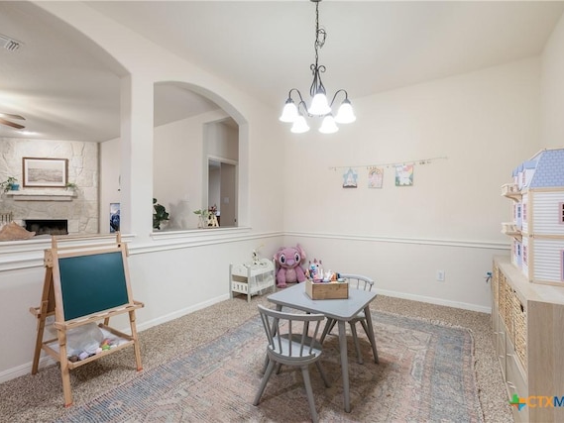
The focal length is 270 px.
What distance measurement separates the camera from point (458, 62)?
9.53 ft

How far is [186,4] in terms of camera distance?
6.87 ft

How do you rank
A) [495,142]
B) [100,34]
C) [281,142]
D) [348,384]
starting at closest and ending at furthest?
[348,384], [100,34], [495,142], [281,142]

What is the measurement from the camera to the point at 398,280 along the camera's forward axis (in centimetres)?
355

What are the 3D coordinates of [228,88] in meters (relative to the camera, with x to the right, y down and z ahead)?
(-0.69, -1.58, 3.43)

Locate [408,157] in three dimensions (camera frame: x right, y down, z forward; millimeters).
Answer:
(1613, -695, 3445)

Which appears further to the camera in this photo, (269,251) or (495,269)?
(269,251)

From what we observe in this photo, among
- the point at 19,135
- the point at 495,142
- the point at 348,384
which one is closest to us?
the point at 348,384

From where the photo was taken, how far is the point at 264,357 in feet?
6.85

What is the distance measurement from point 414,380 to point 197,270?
90.2 inches

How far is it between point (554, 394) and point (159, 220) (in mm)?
4585

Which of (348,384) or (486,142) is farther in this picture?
(486,142)

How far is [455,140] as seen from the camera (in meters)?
3.17

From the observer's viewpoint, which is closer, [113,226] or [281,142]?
[281,142]

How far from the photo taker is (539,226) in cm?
140

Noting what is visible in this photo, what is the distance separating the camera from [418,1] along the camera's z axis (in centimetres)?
204

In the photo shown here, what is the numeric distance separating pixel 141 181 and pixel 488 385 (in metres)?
3.10

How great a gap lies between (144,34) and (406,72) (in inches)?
110

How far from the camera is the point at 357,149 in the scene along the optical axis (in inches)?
150

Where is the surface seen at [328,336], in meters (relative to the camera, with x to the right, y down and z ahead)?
(0.42, 1.14, 2.45)

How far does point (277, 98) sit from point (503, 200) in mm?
3017

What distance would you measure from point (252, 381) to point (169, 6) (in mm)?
2879

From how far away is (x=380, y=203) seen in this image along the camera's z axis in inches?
144
